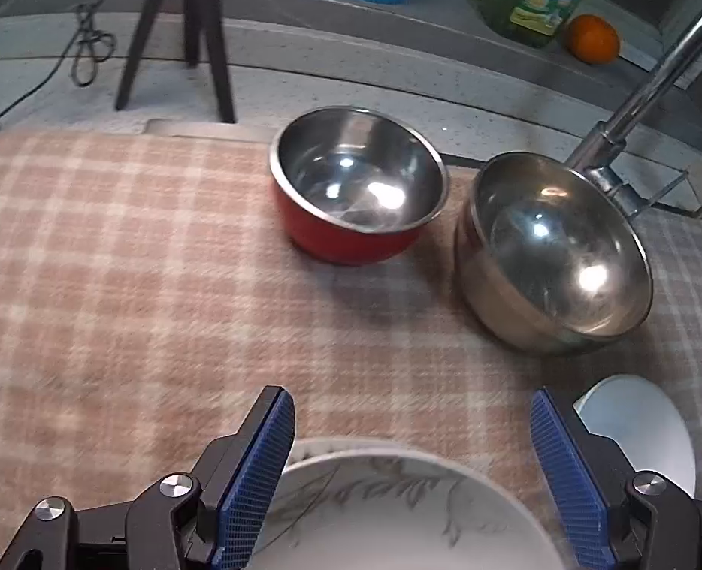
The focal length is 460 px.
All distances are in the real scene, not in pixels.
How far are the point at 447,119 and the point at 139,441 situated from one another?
0.408 metres

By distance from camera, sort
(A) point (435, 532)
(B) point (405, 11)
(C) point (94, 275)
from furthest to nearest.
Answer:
(B) point (405, 11), (C) point (94, 275), (A) point (435, 532)

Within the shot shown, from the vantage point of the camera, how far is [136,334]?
0.234 metres

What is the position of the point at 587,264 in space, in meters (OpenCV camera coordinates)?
(0.166, -0.014, 0.296)

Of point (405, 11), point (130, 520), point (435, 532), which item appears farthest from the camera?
point (405, 11)

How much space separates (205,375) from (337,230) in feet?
0.340

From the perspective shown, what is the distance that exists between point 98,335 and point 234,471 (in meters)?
0.186

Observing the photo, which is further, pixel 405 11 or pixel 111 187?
pixel 405 11

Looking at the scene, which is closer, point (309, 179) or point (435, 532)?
point (435, 532)

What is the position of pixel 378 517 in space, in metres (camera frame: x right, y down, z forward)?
(0.010, 0.106, 0.192)

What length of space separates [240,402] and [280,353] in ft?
0.118

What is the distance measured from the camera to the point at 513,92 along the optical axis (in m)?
0.461

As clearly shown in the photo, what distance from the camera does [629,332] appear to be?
0.761 ft

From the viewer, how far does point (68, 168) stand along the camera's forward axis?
274mm

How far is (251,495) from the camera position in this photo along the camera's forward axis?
84 millimetres

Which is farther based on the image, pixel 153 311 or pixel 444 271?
pixel 444 271

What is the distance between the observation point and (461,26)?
1.359ft

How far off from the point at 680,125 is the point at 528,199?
1.424ft

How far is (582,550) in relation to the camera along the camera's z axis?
0.069 metres

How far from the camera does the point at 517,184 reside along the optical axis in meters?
0.293

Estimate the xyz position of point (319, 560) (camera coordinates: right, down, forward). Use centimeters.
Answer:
(-1.8, 12.3, 18.0)

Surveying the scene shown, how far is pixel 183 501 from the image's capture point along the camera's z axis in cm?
7.4

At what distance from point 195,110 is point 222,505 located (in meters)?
0.371
